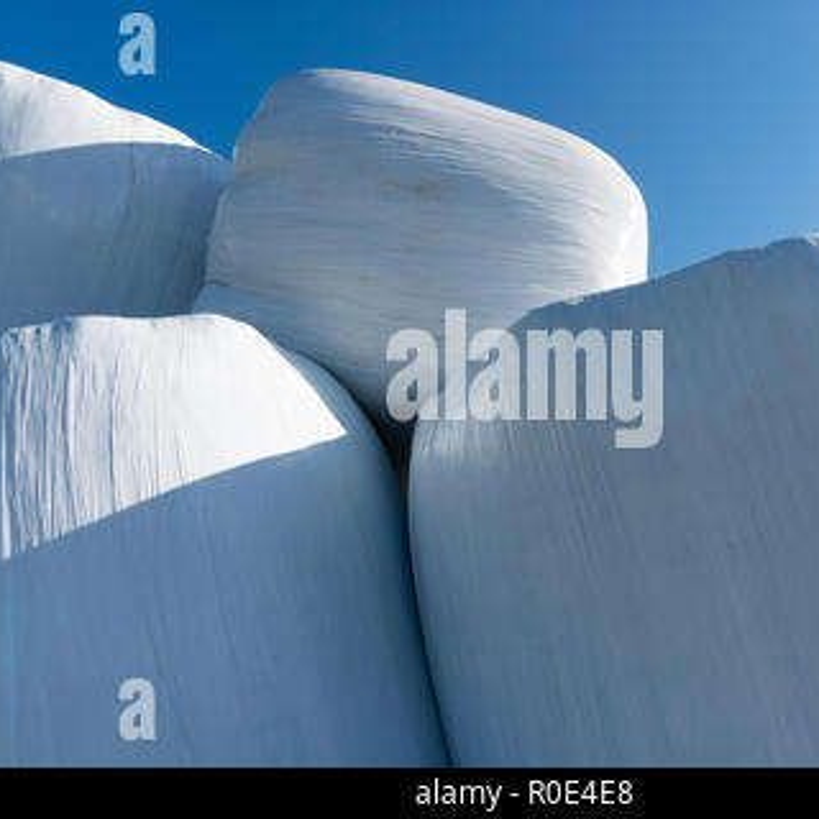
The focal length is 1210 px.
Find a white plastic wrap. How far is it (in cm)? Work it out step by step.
Pixel: (408, 218)
Edges: (213, 229), (643, 208)
Span in the image = sqrt((643 - 213)^2 + (229 - 208)^2) = 431 px
Real span ≈ 122.0 cm
Distance from the camera = focal length * real span / span in the image = 1210 * 122.0 / 431 = 342.5 cm
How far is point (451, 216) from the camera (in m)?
3.36
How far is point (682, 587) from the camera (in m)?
2.49
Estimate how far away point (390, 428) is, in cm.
352.9
